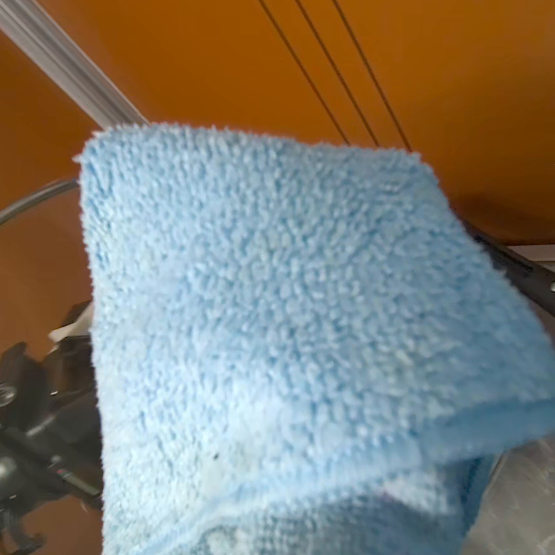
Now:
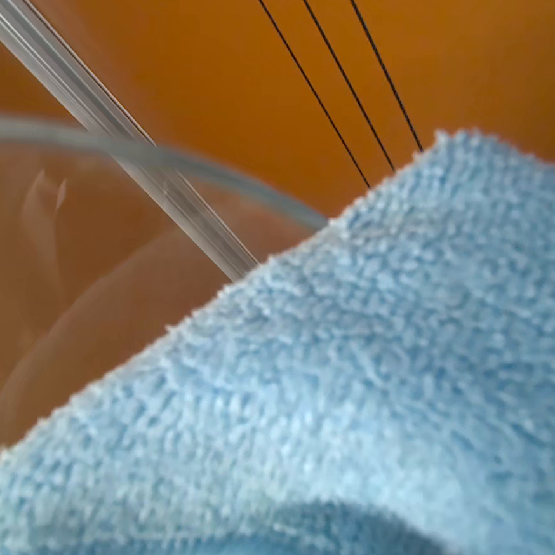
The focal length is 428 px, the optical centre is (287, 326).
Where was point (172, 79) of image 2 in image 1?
[161, 48]
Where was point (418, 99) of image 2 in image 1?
[370, 36]
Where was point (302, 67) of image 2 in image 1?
[276, 21]
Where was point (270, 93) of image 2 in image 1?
[249, 48]
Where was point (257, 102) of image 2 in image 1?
[238, 58]
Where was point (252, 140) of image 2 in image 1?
[234, 95]
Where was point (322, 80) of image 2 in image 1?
[293, 31]
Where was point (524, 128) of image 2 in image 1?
[450, 49]
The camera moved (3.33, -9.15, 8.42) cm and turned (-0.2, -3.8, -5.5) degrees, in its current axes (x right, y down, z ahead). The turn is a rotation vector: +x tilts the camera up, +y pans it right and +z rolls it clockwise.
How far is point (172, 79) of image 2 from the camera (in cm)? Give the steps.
In image 1: (161, 48)
Lens distortion: small, but non-square pixels can throw off triangulation
Depth ≈ 45.7 cm
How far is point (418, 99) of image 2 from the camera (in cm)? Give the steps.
In image 1: (370, 36)
Lens distortion: small, but non-square pixels can throw off triangulation
Depth ≈ 31.0 cm
